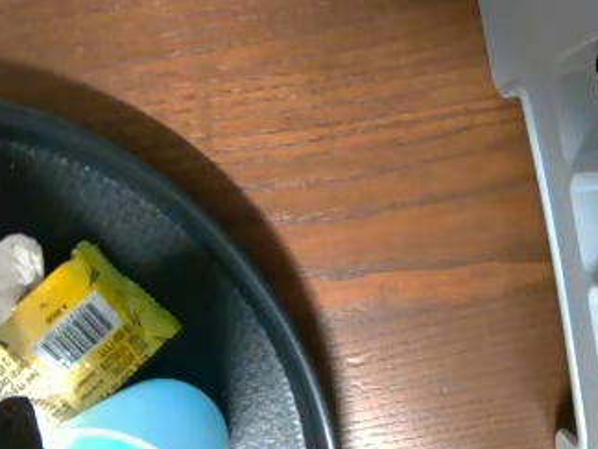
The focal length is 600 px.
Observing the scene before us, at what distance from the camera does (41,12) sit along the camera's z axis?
10.65 inches

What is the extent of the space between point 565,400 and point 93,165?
0.235 m

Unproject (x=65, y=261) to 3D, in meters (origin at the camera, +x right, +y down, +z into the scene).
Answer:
(-0.103, 0.016, 0.272)

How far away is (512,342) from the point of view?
0.265m

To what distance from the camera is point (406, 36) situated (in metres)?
0.261

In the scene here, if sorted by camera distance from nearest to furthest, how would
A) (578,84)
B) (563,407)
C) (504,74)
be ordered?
(578,84)
(504,74)
(563,407)

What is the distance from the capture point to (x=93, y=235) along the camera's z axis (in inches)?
10.66

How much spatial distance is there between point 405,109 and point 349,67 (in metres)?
0.031

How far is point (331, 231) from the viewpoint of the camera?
0.268 metres

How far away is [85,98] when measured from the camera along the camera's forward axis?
27.1 centimetres

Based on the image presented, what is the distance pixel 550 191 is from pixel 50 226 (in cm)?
21.0

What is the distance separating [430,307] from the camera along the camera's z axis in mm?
267

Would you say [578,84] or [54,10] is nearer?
[578,84]

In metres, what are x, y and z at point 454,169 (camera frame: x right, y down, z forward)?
(0.070, -0.025, 0.263)

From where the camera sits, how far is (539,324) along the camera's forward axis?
26.4cm

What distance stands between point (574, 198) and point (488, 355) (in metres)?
0.095

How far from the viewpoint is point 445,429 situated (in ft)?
0.885

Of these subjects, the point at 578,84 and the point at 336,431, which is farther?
the point at 336,431

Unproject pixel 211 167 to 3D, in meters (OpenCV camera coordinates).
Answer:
(-0.038, -0.025, 0.270)

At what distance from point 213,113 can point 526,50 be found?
0.438 ft

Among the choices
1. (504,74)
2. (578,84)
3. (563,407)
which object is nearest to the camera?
(578,84)

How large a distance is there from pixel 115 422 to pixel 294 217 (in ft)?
0.363

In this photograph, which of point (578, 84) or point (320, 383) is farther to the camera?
point (320, 383)
